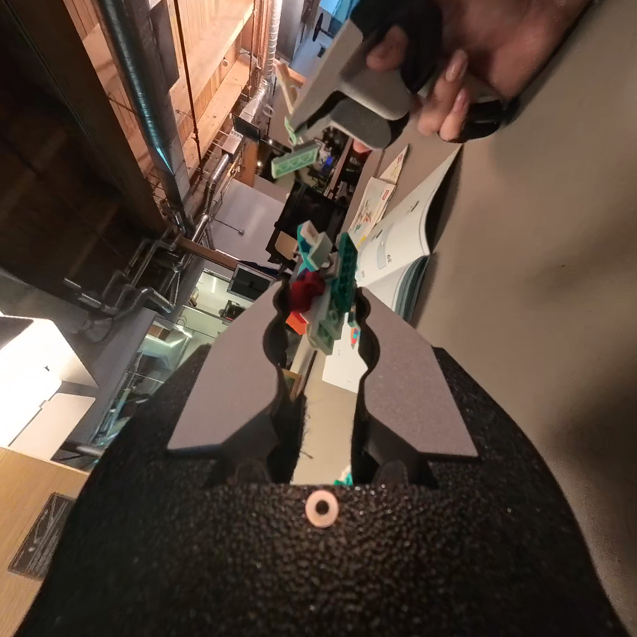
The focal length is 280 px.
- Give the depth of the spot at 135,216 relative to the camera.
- 4.33 metres
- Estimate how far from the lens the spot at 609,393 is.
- 0.09 metres
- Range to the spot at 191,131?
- 4.94 metres
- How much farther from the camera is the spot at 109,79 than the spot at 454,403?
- 2.74 metres
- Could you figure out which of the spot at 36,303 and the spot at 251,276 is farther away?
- The spot at 36,303
